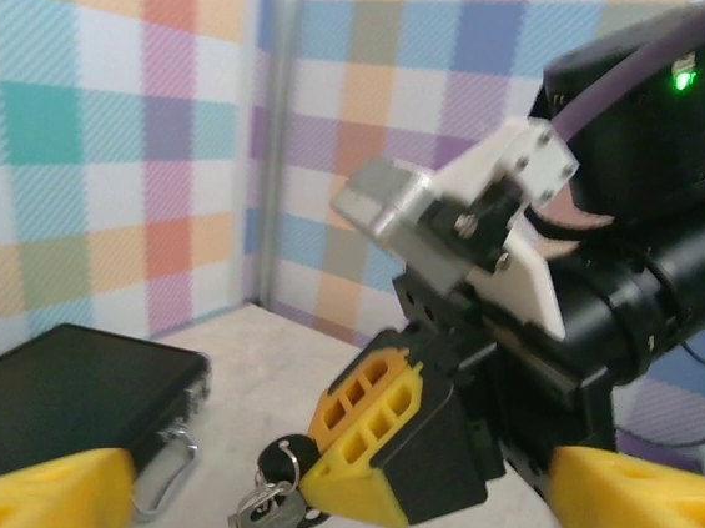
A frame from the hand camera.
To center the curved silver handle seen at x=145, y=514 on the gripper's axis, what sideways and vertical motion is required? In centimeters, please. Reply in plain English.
To line the gripper up with the curved silver handle seen at x=145, y=514 in its own frame, it should move 16.4 cm left and 28.3 cm down.
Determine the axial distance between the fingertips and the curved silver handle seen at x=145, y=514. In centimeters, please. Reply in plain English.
The gripper's remaining advance to be level with the curved silver handle seen at x=145, y=514 is 22.3 cm.
